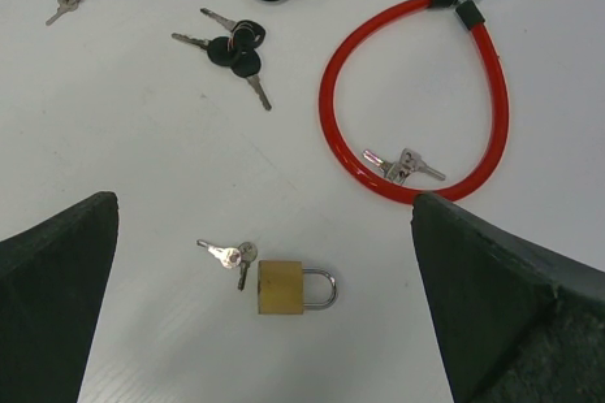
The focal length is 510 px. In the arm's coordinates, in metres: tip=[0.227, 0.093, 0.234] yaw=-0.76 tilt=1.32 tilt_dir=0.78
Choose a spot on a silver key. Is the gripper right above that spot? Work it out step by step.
Silver key: at (229, 256)
Where the gripper would land: (224, 309)
Offset right in the picture ≈ 0.002 m
Offset up in the picture ≈ 0.036 m
Picture right, in the arm's axes = (cos(yaw), sin(yaw)) = (cos(-0.76), sin(-0.76)) = (0.725, -0.689)
Picture up, in the arm's axes = (-sin(yaw), cos(yaw)) = (0.689, 0.725)
Move = offset right × picture right + offset up × picture up = 0.002 × (0.725, -0.689) + 0.036 × (0.689, 0.725) = (0.026, 0.025) m
Target = tip + move = (0.227, 0.093) + (0.026, 0.025) = (0.253, 0.118) m
Distance to move = √(0.026² + 0.025²) = 0.036 m
Lined up (within 0.02 m)? 0.036 ≥ 0.02, so no
